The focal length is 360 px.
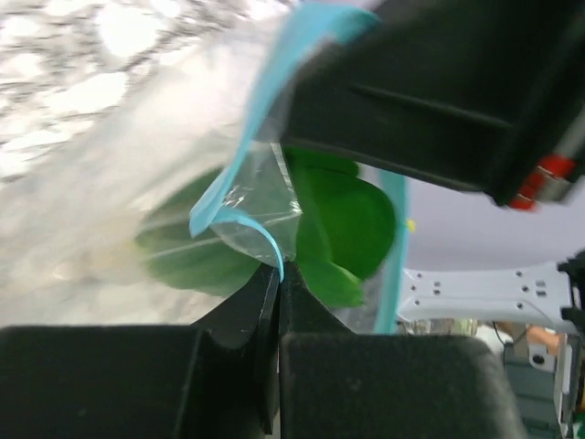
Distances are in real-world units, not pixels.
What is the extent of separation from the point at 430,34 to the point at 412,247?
75.8cm

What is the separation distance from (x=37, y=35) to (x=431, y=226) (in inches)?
27.86

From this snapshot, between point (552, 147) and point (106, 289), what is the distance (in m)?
0.318

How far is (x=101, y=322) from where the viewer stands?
0.976 feet

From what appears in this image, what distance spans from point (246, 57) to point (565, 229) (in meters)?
0.617

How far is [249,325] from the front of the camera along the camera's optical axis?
8.0 cm

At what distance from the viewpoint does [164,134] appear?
357 mm

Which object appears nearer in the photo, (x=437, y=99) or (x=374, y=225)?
(x=437, y=99)

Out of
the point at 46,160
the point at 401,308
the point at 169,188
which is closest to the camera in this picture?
the point at 46,160

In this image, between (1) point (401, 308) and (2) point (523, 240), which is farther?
(2) point (523, 240)

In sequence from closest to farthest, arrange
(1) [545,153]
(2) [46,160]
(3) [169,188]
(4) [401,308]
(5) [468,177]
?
(1) [545,153]
(5) [468,177]
(2) [46,160]
(3) [169,188]
(4) [401,308]

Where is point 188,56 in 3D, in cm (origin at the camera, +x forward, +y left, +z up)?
(38.6, 11.5, 18.2)

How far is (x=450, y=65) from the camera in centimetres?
10.1

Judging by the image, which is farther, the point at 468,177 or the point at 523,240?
the point at 523,240

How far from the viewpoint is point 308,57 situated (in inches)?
4.23

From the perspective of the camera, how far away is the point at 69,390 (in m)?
0.031

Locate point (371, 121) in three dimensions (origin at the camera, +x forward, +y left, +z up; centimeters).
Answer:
(11.5, -2.5, 3.3)

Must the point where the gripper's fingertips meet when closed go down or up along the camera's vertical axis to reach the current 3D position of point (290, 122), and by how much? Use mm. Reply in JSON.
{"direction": "up", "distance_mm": 53}

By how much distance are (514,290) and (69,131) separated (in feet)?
1.494

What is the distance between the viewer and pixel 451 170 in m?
0.118

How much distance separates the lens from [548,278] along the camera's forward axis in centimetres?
37.0

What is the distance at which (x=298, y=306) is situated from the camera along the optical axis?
9.3cm

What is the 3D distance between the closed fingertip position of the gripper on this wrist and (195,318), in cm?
26.6

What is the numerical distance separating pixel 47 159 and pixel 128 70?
0.114m

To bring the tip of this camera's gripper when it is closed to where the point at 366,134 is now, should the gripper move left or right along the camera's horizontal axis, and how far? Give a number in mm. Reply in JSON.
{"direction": "right", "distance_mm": 30}

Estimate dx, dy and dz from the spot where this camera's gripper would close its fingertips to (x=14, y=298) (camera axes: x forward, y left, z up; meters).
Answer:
(0.098, 0.190, -0.033)

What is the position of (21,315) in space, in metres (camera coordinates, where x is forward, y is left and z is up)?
(0.250, 0.193, -0.064)
